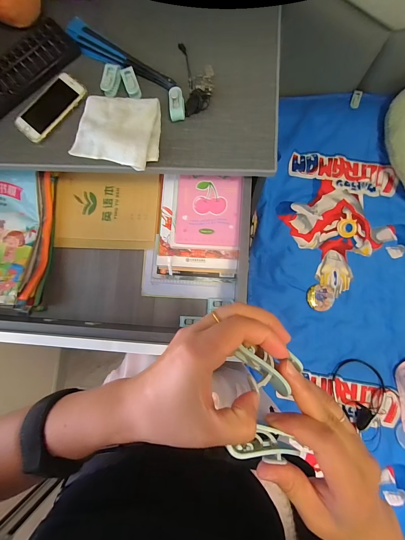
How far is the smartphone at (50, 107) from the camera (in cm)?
51.5
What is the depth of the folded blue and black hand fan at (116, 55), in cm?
51.2
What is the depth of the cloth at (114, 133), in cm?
49.2
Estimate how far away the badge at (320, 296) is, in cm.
74.0
